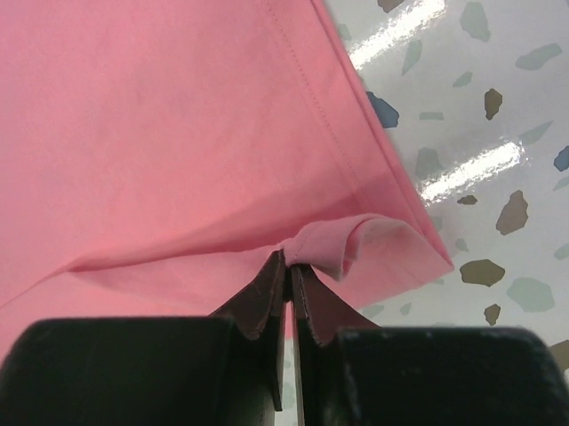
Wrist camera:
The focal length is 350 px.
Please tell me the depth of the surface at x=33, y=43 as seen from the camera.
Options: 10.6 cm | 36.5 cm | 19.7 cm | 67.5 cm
19.7 cm
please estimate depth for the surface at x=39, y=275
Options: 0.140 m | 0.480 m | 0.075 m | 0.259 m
0.259 m
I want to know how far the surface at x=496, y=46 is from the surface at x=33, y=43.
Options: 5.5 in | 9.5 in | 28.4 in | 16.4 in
9.5 in
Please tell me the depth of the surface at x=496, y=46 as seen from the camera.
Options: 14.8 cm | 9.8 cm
14.8 cm
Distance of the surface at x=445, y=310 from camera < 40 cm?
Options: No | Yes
Yes
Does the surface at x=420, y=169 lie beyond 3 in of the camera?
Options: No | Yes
Yes
